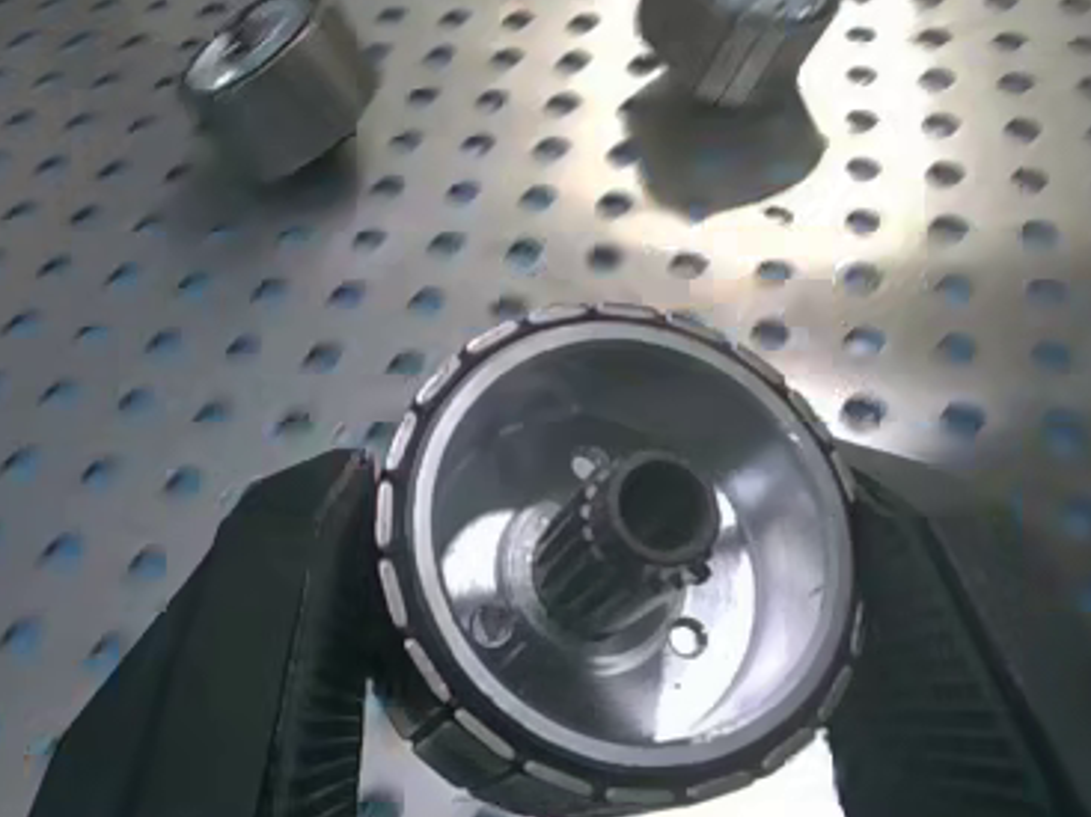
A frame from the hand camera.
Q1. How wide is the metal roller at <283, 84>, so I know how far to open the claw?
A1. 36 millimeters

